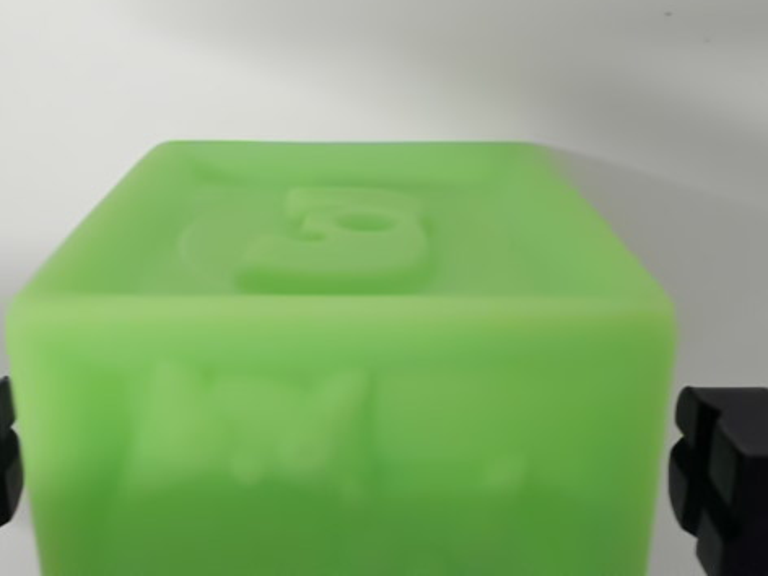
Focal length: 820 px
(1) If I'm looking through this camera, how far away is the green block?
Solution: The distance between the lens and the green block is 6.7 centimeters.
